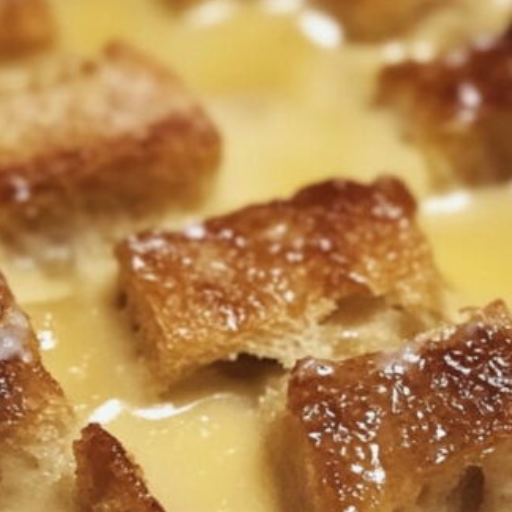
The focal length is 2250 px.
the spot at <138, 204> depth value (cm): 34
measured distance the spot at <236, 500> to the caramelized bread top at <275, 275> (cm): 3
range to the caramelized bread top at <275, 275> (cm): 32
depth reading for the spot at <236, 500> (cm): 30
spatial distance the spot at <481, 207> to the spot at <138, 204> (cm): 5
